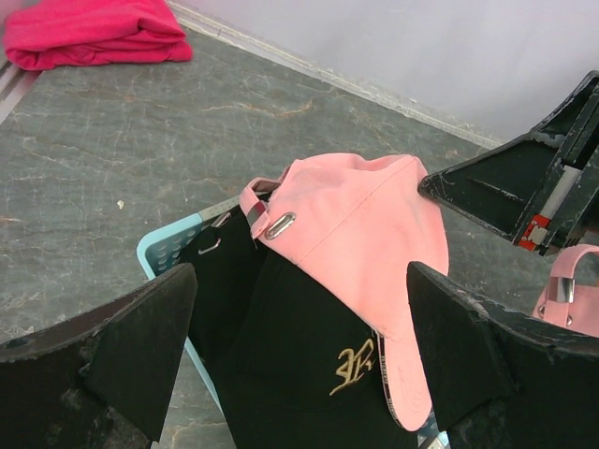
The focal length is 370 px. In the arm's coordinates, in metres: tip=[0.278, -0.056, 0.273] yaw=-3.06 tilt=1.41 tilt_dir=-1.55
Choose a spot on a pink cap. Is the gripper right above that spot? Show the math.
Pink cap: at (343, 215)
Going straight down, the gripper lands at: (243, 331)
Offset right in the image ≈ 0.049 m
Offset up in the image ≈ 0.066 m
Image right, in the arm's axes = (cos(yaw), sin(yaw)) = (cos(-3.06), sin(-3.06)) = (-0.997, -0.082)
Image up, in the arm's axes = (-sin(yaw), cos(yaw)) = (0.082, -0.997)
Move = offset right × image right + offset up × image up = 0.049 × (-0.997, -0.082) + 0.066 × (0.082, -0.997) = (-0.043, -0.070) m
New position = tip + move = (0.278, -0.056) + (-0.043, -0.070) = (0.235, -0.126) m
Distance to move = √((-0.043)² + (-0.070)²) = 0.082 m
Lined up (within 0.02 m)? 0.082 ≥ 0.02, so no
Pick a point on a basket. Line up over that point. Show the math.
Basket: at (159, 248)
Going straight down, the gripper lands at: (243, 331)
Offset right in the image ≈ -0.065 m
Offset up in the image ≈ 0.086 m
Image right, in the arm's axes = (cos(yaw), sin(yaw)) = (cos(-3.06), sin(-3.06)) = (-0.997, -0.082)
Image up, in the arm's axes = (-sin(yaw), cos(yaw)) = (0.082, -0.997)
Move = offset right × image right + offset up × image up = -0.065 × (-0.997, -0.082) + 0.086 × (0.082, -0.997) = (0.072, -0.080) m
New position = tip + move = (0.278, -0.056) + (0.072, -0.080) = (0.350, -0.136) m
Distance to move = √(0.072² + (-0.080)²) = 0.108 m
Already lined up (within 0.02 m)? 0.108 ≥ 0.02, so no
